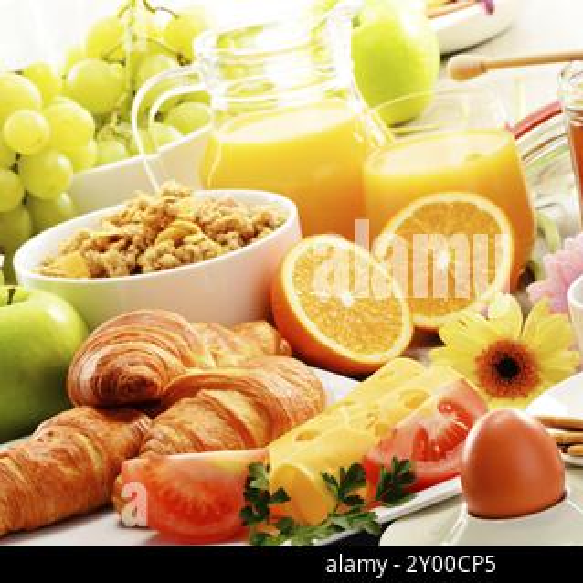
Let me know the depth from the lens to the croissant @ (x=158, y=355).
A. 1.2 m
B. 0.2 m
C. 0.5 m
A
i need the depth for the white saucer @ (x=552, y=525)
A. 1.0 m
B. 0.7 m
A
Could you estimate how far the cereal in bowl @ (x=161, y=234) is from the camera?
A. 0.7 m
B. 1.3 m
B
